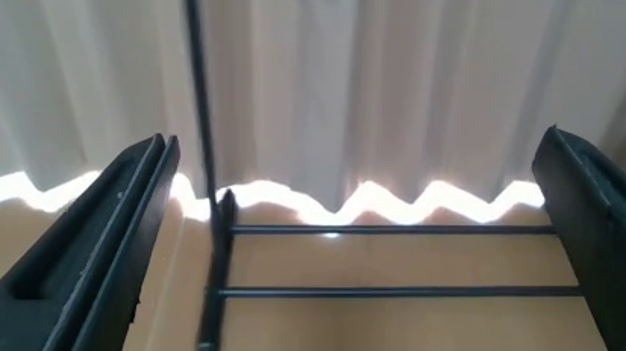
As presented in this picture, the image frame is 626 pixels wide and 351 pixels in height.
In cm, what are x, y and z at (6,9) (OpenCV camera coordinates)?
(-52.8, -28.6, 84.3)

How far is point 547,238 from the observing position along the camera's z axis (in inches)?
41.58

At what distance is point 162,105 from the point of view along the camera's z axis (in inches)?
39.75

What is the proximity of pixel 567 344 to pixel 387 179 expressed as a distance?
1.524 ft

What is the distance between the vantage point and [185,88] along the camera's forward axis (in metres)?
0.93

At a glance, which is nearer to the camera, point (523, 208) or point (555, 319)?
point (555, 319)

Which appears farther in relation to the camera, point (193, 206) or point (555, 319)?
point (193, 206)

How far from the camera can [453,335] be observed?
879 millimetres

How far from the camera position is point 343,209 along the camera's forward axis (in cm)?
108.1

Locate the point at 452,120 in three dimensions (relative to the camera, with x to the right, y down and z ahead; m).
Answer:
(0.279, -0.113, 0.993)

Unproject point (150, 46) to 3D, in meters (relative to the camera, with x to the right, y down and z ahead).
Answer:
(-0.302, -0.241, 0.914)

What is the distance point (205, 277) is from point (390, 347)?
37.3 cm

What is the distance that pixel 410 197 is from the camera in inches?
42.78

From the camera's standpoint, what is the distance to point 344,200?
3.508 feet

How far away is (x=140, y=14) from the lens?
865 mm

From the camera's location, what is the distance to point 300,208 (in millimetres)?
1109

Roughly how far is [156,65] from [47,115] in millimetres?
257

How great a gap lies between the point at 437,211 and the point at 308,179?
30.0cm

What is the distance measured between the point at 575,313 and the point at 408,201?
0.39 meters

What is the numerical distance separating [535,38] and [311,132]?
43.9 cm

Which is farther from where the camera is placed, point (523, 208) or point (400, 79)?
point (523, 208)
